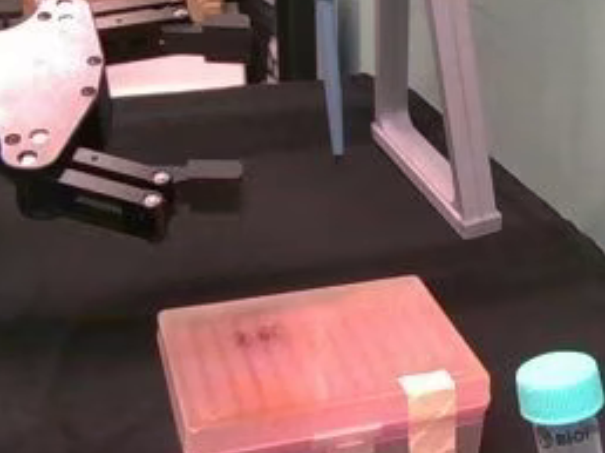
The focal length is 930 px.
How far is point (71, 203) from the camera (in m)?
0.304
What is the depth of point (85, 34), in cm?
32.9
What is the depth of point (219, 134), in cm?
67.6
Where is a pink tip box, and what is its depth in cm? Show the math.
Position in the image: (313, 388)
Endpoints: (176, 428), (479, 364)
Size in pixels = sqrt((479 - 176)^2 + (428 - 364)^2) = 310 px
True size ≈ 11.7 cm
Depth = focal length * true size / size in pixels = 930 * 11.7 / 310 = 35.1 cm
